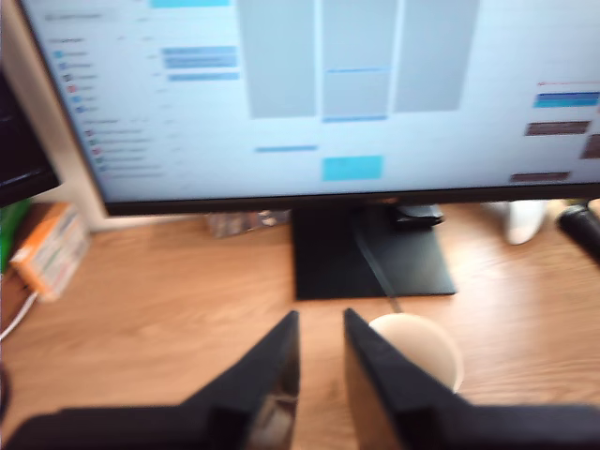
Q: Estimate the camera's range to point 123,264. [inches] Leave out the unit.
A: 21.1
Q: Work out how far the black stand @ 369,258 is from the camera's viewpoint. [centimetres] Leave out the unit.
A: 52.6
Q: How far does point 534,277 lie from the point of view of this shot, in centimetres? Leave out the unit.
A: 50.9
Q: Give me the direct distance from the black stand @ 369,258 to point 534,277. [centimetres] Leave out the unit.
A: 19.5
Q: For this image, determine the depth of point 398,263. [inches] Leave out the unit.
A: 20.4
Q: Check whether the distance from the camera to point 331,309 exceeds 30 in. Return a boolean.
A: false
